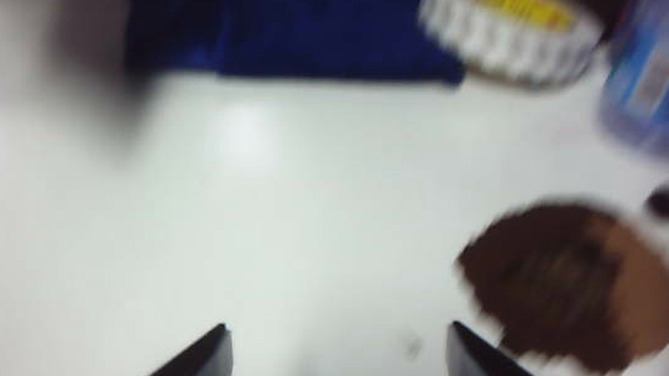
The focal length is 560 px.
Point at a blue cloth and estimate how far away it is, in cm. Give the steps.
Location: (233, 10)
Edge pixels: (132, 5), (417, 19)
Size in pixels = sqrt((417 - 132)^2 + (19 - 5)^2) = 285 px
Actual size: about 19.4 cm
Distance = focal length * actual size / size in pixels = 560 * 19.4 / 285 = 38.1 cm
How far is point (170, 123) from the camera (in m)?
0.296
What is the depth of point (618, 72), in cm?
31.2
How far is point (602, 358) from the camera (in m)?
0.206
